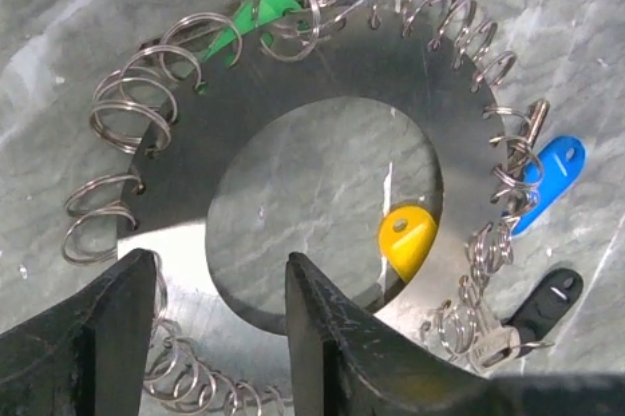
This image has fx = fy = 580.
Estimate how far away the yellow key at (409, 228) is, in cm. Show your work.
Physical span: about 2.4 cm
Edge pixels: (391, 265), (420, 208)
Apparent span = sqrt((420 - 391)^2 + (265 - 208)^2) = 64 px
Distance = focal length * physical span / apparent span = 580 * 2.4 / 64 = 21.8 cm
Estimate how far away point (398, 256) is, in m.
0.215
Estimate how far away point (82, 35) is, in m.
0.153
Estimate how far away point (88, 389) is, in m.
0.084
